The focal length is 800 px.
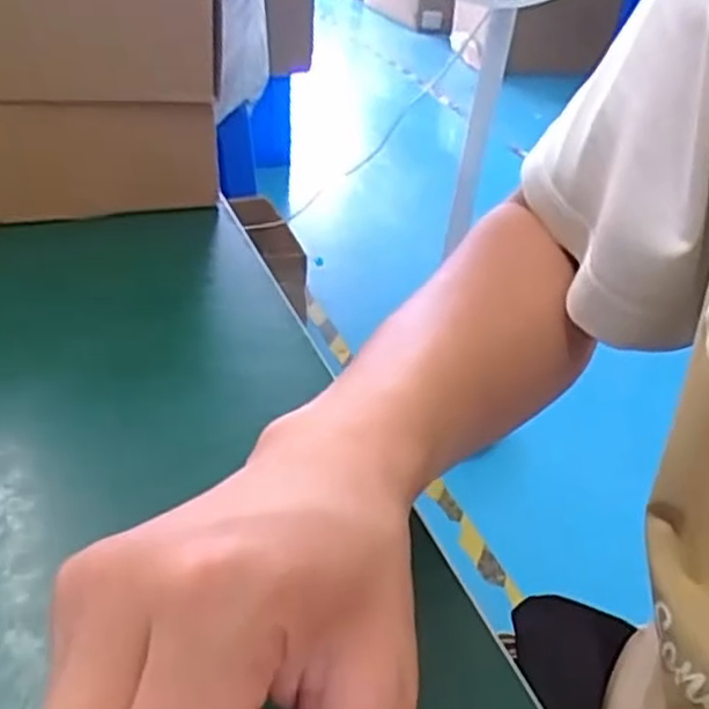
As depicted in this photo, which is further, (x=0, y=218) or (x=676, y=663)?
(x=0, y=218)

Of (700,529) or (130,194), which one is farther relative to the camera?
(130,194)

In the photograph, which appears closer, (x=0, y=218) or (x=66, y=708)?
(x=66, y=708)

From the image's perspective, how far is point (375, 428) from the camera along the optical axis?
0.230 m

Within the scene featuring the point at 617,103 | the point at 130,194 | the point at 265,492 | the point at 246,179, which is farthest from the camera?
the point at 246,179

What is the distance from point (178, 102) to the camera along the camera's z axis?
505 millimetres

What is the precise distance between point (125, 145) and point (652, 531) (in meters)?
0.387

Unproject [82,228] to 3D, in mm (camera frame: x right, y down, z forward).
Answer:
(-169, -76, 525)

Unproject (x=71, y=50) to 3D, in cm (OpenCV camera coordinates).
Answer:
(-15.3, -16.2, 46.8)

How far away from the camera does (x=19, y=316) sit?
469mm

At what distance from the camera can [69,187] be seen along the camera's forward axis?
1.683 feet

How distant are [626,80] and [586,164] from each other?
0.035m

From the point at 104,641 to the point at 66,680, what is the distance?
0.012 metres

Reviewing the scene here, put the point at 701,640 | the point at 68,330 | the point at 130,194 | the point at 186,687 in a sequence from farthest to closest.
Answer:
the point at 130,194, the point at 68,330, the point at 701,640, the point at 186,687

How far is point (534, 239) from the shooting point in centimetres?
36.2

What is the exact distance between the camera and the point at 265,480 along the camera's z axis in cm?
19.9

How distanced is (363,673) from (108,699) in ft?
0.177

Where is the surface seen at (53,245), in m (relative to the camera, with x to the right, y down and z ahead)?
(-0.183, -0.064, 0.514)

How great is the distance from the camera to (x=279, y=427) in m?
0.237

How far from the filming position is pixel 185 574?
0.149m

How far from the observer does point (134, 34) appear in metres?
0.472

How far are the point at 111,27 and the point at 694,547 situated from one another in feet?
1.315

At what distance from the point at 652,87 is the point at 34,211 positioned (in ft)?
1.233
